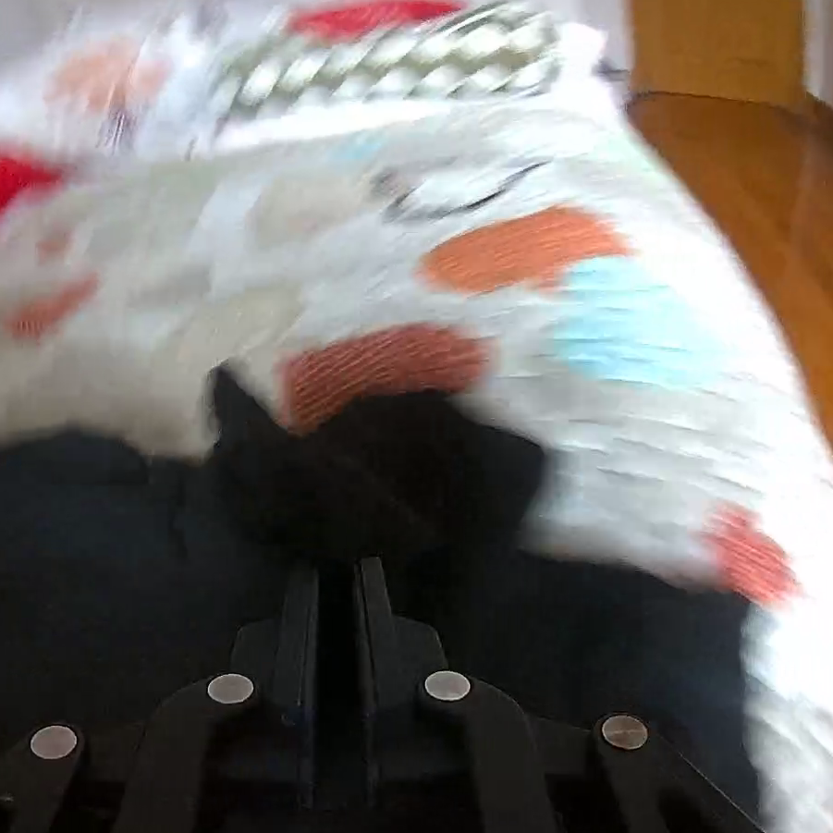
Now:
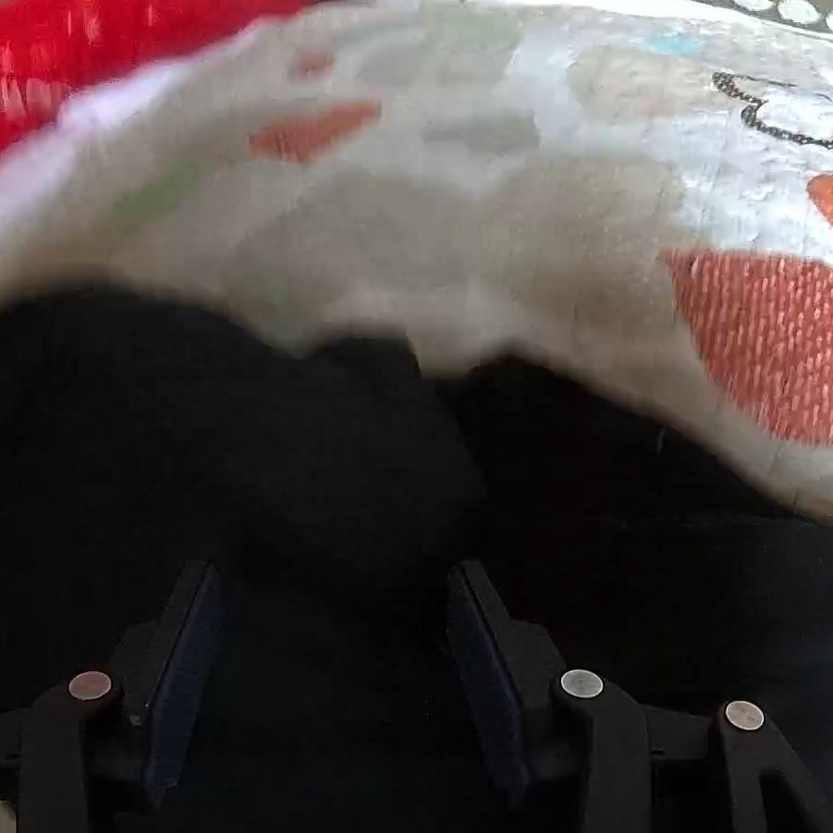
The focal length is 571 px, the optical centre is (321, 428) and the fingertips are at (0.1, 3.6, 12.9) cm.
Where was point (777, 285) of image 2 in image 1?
[372, 358]
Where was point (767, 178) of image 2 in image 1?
[386, 265]
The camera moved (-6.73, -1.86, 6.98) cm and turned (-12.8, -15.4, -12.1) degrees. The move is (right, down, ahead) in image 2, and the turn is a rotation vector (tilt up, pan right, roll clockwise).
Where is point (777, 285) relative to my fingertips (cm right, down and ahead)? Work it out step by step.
Match in image 1: (372, 358)
Lens distortion: too large to triangulate
Depth by eye ~ 15.5 cm
Right of the camera ~ 16.8 cm
Down from the camera ~ -5.3 cm
From the fingertips = (right, down, depth) - fingertips = (16.8, -5.3, 15.5) - (0.1, 3.6, 12.9) = (16.7, -8.9, 2.6) cm
Between the fingers? no
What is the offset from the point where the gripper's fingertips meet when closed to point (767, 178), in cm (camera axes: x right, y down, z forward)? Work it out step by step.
Match in image 1: (386, 265)
Lens distortion: too large to triangulate
Depth by eye ~ 18.4 cm
Right of the camera ~ 20.7 cm
Down from the camera ~ -11.6 cm
From the fingertips = (right, down, depth) - fingertips = (20.7, -11.6, 18.4) - (0.1, 3.6, 12.9) = (20.6, -15.2, 5.5) cm
Between the fingers? no
